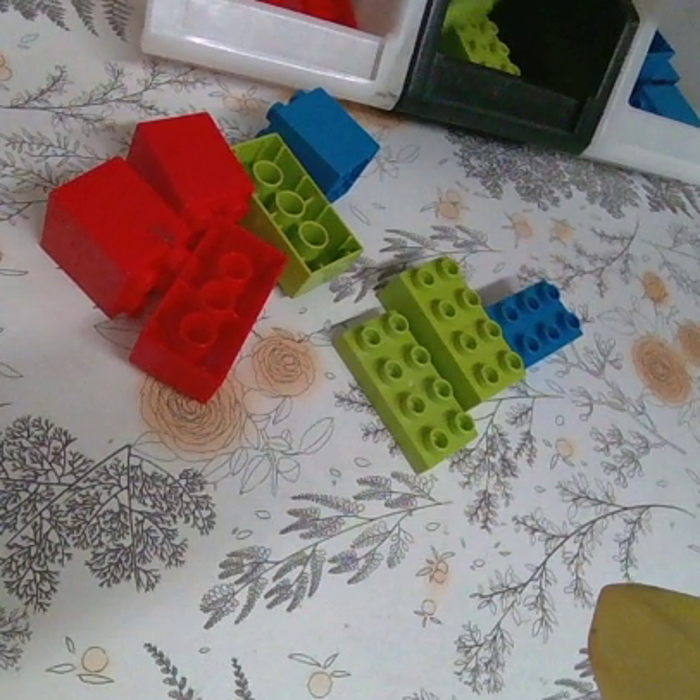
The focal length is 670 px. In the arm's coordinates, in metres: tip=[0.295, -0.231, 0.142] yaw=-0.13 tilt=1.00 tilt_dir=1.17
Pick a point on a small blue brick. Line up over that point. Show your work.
Small blue brick: pixel (537, 319)
Going straight down, the gripper lands at: (111, 687)
Gap right in the picture ≈ 0.173 m
Gap up in the picture ≈ 0.152 m
Picture right, in the arm's axes = (cos(yaw), sin(yaw)) = (cos(-0.13), sin(-0.13)) = (0.992, -0.130)
Picture up, in the arm's axes = (-sin(yaw), cos(yaw)) = (0.130, 0.992)
Move = gap right * picture right + gap up * picture up = 0.173 * (0.992, -0.130) + 0.152 * (0.130, 0.992) = (0.191, 0.128) m
Target = tip + move = (0.295, -0.231) + (0.191, 0.128) = (0.486, -0.103) m
Length of the move = sqrt(0.191^2 + 0.128^2) = 0.230 m
Lined up before moving (within 0.02 m)? 0.230 >= 0.02, so no
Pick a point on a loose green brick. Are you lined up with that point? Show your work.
Loose green brick: pixel (299, 216)
Going straight down, the gripper lands at: (111, 687)
Gap right in the picture ≈ 0.053 m
Gap up in the picture ≈ 0.171 m
Picture right, in the arm's axes = (cos(yaw), sin(yaw)) = (cos(-0.13), sin(-0.13)) = (0.992, -0.130)
Picture up, in the arm's axes = (-sin(yaw), cos(yaw)) = (0.130, 0.992)
Move = gap right * picture right + gap up * picture up = 0.053 * (0.992, -0.130) + 0.171 * (0.130, 0.992) = (0.075, 0.163) m
Target = tip + move = (0.295, -0.231) + (0.075, 0.163) = (0.370, -0.068) m
Length of the move = sqrt(0.075^2 + 0.163^2) = 0.179 m
Lined up (within 0.02 m)? 0.179 >= 0.02, so no
